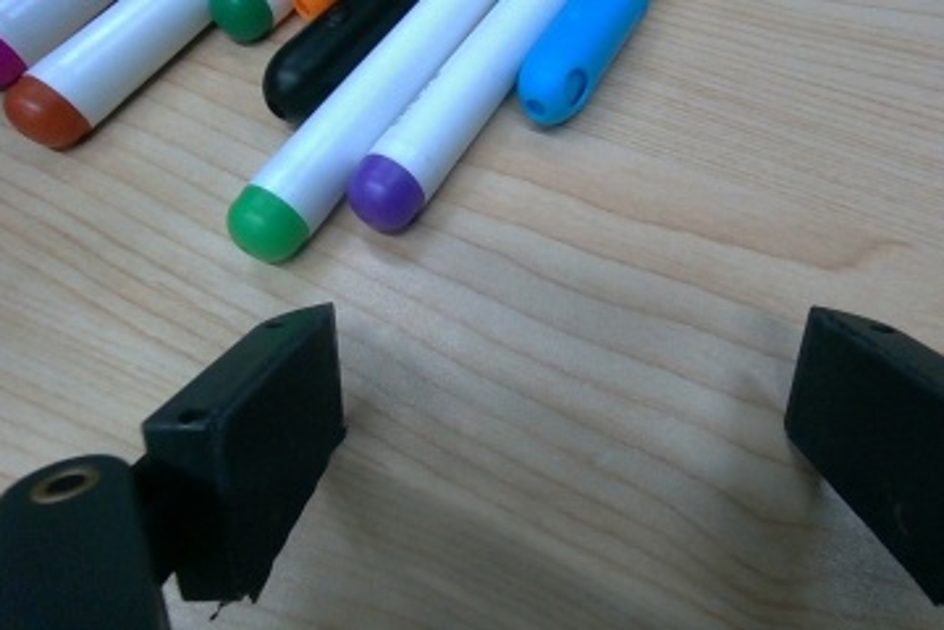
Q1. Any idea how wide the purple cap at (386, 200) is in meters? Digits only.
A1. 0.014

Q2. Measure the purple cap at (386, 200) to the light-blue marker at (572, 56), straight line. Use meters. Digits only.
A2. 0.053

